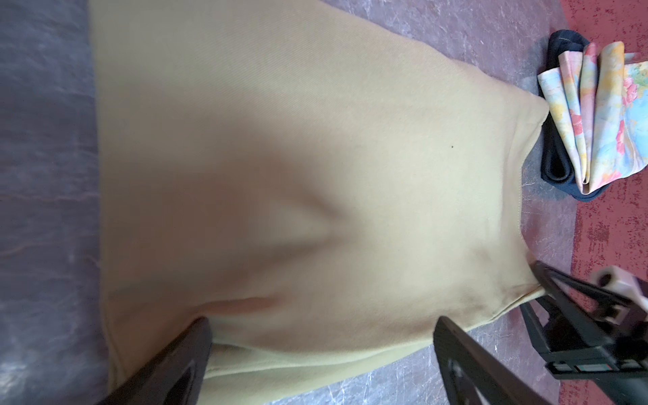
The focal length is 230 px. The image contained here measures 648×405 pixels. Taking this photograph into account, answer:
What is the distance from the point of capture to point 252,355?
10.5 cm

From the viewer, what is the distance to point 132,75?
8.3 cm

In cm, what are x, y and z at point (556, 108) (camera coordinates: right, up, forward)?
(33.5, 12.3, 32.3)

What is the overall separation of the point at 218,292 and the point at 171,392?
0.03m

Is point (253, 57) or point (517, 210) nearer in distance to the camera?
point (253, 57)

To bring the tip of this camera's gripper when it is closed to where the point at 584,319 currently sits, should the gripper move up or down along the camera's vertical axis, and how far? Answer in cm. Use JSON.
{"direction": "down", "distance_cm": 5.6}

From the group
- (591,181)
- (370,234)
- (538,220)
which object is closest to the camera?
(370,234)

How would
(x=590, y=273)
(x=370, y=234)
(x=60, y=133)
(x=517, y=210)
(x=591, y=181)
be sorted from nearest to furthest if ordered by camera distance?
(x=60, y=133) → (x=370, y=234) → (x=517, y=210) → (x=591, y=181) → (x=590, y=273)

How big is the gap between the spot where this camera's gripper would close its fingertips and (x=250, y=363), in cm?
3.9

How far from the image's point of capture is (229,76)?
0.10 m

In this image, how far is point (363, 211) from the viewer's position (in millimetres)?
137

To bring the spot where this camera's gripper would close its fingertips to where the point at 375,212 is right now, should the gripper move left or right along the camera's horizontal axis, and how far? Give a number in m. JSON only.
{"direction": "right", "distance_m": 0.034}

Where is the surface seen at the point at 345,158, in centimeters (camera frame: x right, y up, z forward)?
(1.4, 2.2, 12.8)

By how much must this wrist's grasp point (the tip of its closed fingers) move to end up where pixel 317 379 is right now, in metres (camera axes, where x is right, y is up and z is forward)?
(-0.001, -0.045, 0.037)

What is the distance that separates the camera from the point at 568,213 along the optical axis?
475mm

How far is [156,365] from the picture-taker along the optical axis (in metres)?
0.07

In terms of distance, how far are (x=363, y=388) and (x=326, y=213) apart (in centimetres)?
12.2

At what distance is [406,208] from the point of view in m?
0.15

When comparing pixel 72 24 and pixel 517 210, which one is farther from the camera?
pixel 517 210

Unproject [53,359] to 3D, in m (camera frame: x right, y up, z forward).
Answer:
(-0.089, -0.049, 0.076)

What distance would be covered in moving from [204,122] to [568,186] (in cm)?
49.3

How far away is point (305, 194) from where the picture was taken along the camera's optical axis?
11.8 centimetres

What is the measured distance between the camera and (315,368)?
0.13m

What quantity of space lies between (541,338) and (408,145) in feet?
0.89

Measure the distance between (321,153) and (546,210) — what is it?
0.47 metres

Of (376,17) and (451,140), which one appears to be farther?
(451,140)

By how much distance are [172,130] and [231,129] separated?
2.2 cm
